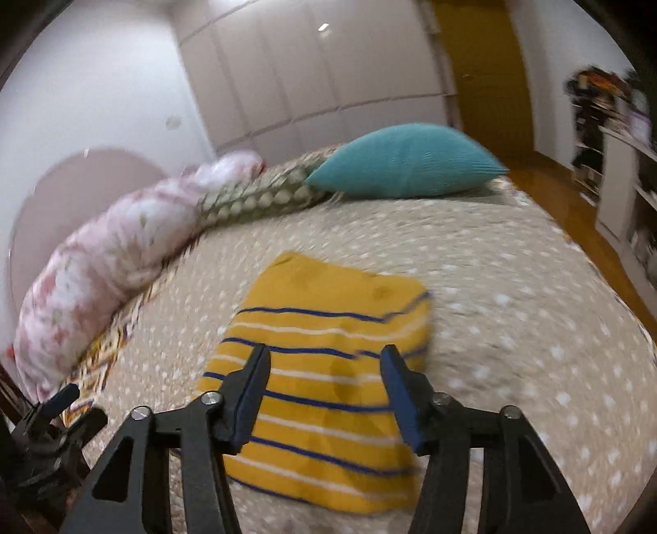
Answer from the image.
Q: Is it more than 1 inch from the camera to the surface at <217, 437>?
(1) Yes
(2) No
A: (1) Yes
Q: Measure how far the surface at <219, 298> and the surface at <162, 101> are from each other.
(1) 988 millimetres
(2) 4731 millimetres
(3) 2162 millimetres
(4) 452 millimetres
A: (3) 2162 millimetres
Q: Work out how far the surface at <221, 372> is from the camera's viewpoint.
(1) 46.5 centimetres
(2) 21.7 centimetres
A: (2) 21.7 centimetres
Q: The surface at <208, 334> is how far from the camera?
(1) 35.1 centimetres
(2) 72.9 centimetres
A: (1) 35.1 centimetres
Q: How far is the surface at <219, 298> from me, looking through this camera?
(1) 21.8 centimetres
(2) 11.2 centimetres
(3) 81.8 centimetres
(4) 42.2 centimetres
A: (4) 42.2 centimetres
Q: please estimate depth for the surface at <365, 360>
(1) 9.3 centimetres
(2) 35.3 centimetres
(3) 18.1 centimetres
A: (3) 18.1 centimetres
